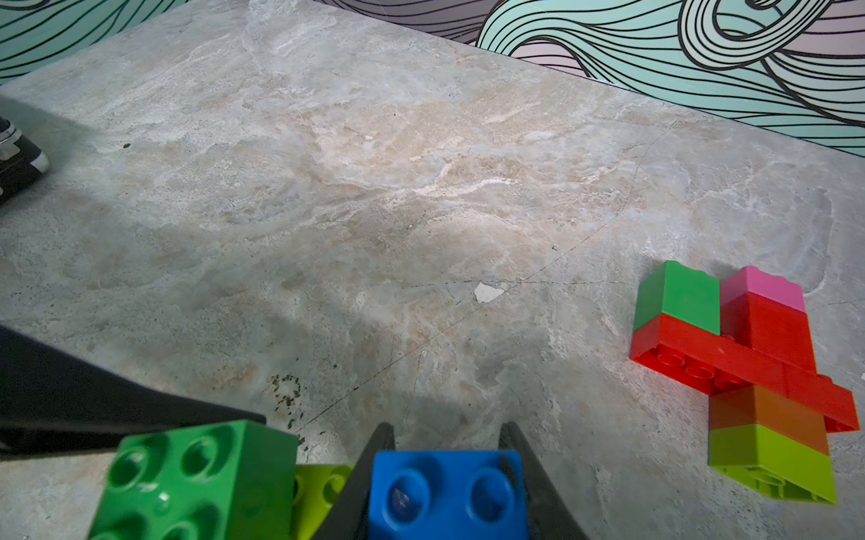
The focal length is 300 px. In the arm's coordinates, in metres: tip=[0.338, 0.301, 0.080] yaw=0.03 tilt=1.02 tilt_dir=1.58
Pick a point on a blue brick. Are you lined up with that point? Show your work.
Blue brick: pixel (447, 495)
Spot straight below the gripper: (442, 440)
Error right in the picture ≈ 0.000 m
Error up in the picture ≈ -0.011 m
Picture right, in the arm's axes = (cos(yaw), sin(yaw)) = (cos(0.03), sin(0.03)) = (1.000, 0.030)
Picture up, in the arm's axes = (-sin(yaw), cos(yaw)) = (-0.030, 1.000)
Move = error right × picture right + error up × picture up = 0.000 × (1.000, 0.030) + (-0.011) × (-0.030, 1.000) = (0.000, -0.011) m
New position = tip + move = (0.338, 0.301) + (0.000, -0.011) = (0.338, 0.290) m
Distance to move = √(0.000² + (-0.011)²) = 0.011 m
Lined up (within 0.02 m)? 0.011 < 0.02, so yes
